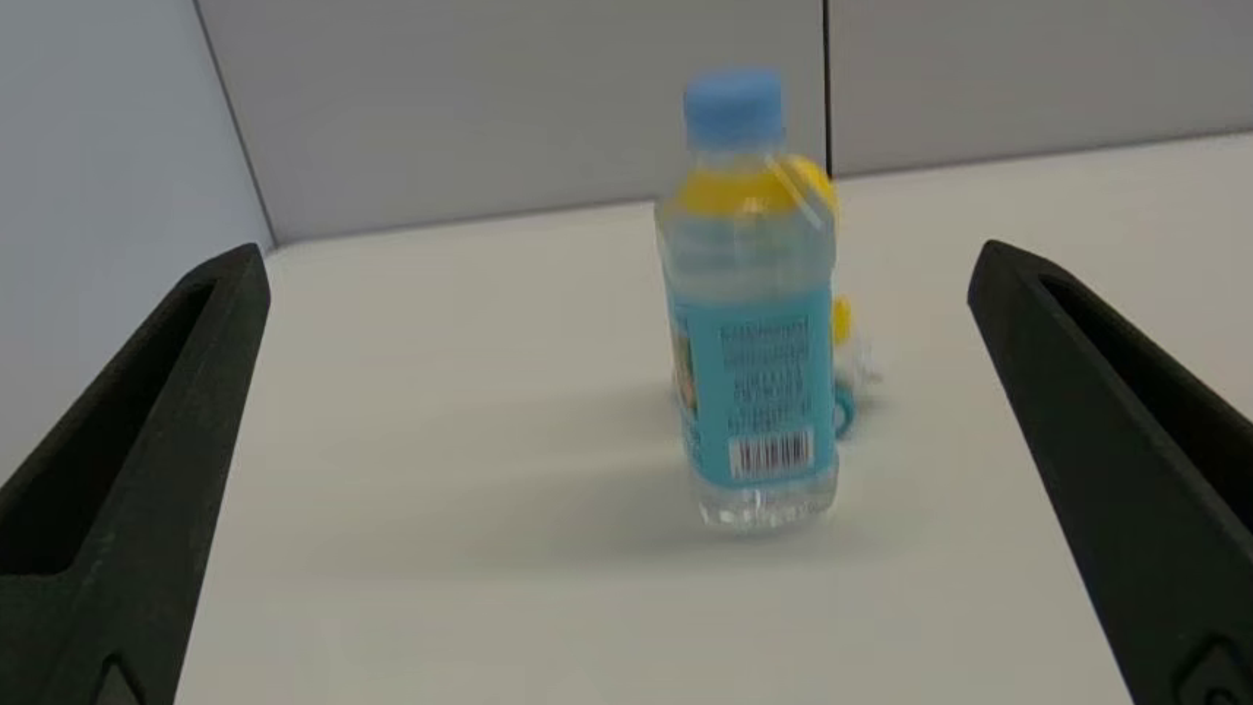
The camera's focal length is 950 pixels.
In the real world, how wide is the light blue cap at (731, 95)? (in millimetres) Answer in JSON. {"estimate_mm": 32}
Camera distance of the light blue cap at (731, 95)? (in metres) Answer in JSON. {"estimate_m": 0.302}
